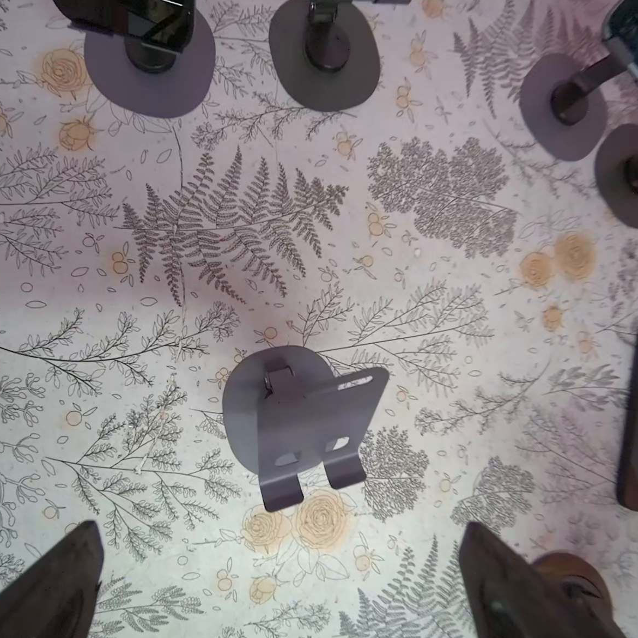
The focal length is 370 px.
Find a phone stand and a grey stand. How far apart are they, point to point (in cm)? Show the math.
Phone stand: at (277, 447), depth ≈ 17.3 cm
Grey stand: at (157, 83), depth ≈ 24.8 cm
Difference in the image plane ≈ 22.4 cm
Depth difference = 24.8 − 17.3 = 7.5 cm
Distance = √(difference in the image plane² + depth difference²) = √(22.4² + 7.5²) = 23.6 cm
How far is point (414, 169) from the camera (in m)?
0.28
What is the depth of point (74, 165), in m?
0.24
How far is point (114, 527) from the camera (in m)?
0.23
